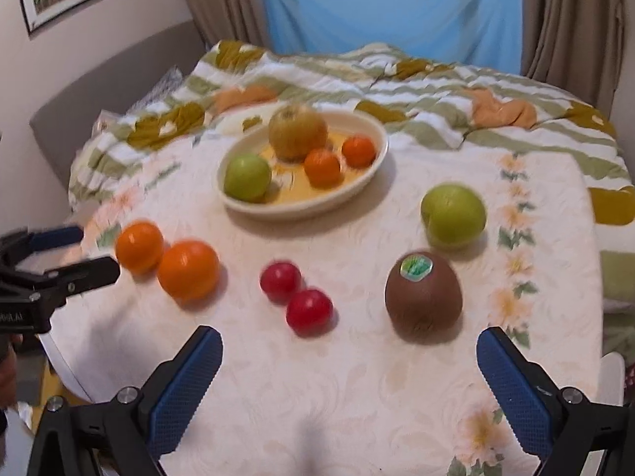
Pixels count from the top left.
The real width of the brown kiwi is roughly 51 mm.
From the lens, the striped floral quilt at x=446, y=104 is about 693 mm away.
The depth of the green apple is 221 mm.
